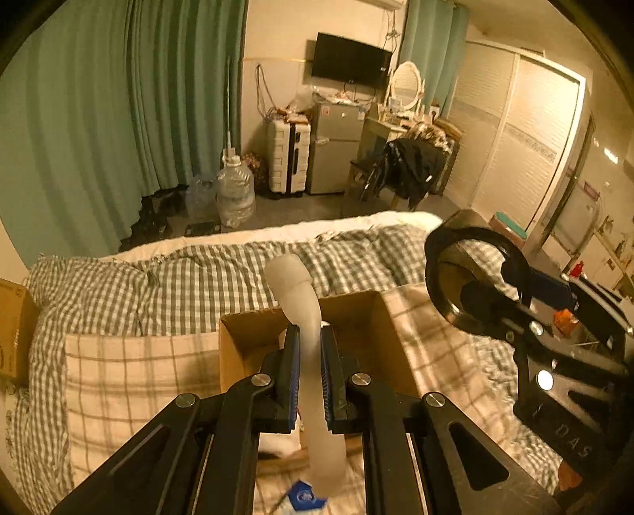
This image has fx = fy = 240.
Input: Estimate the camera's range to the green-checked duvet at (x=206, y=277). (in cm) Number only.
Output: 40.8
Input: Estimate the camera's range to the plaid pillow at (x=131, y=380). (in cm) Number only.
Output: 25.7
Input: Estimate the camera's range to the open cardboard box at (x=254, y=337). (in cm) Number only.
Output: 30.9
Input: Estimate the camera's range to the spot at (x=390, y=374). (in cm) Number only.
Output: 30.0
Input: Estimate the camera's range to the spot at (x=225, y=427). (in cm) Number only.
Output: 5.1
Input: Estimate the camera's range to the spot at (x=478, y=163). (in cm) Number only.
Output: 197.0
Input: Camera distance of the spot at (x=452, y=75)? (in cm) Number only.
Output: 158.0
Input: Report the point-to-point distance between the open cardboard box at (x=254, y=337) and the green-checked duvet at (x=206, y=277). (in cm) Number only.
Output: 16.5
